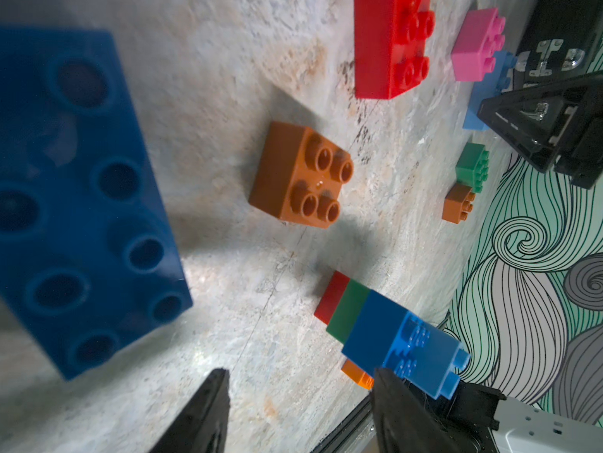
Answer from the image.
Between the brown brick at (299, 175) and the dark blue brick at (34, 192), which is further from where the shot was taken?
the brown brick
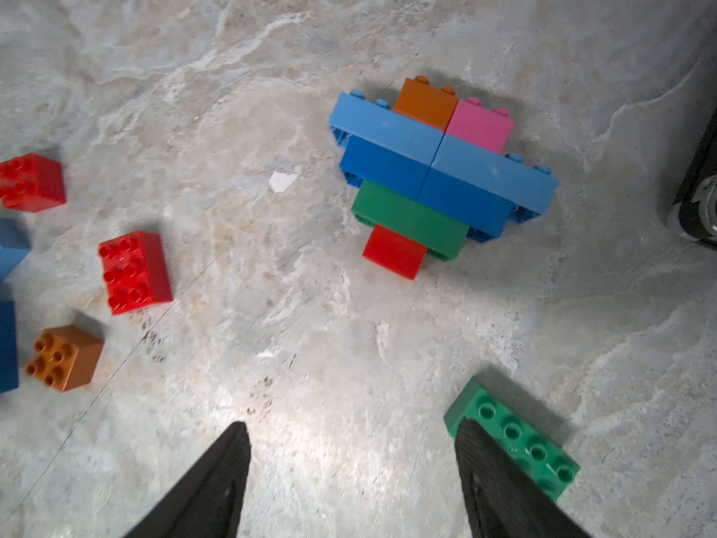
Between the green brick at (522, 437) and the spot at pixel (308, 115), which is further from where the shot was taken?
the spot at pixel (308, 115)
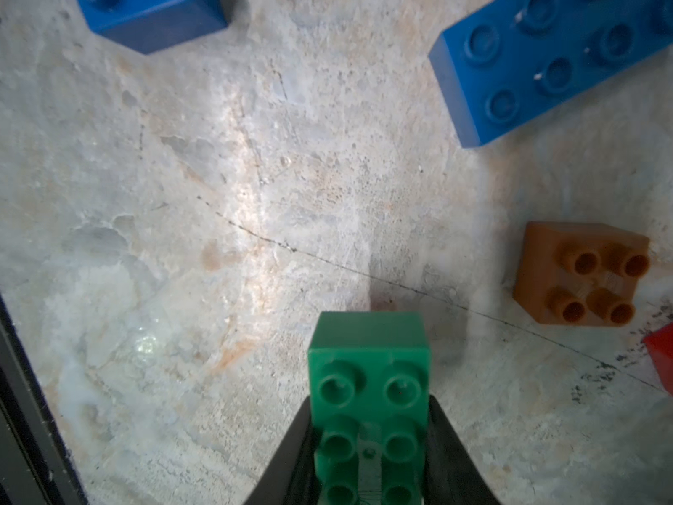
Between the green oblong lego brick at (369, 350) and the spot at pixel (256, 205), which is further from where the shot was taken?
the spot at pixel (256, 205)
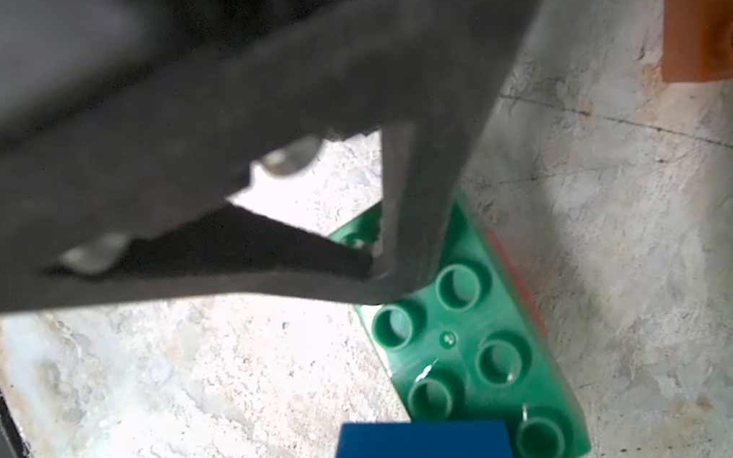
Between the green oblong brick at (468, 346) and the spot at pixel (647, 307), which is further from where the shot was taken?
the spot at pixel (647, 307)
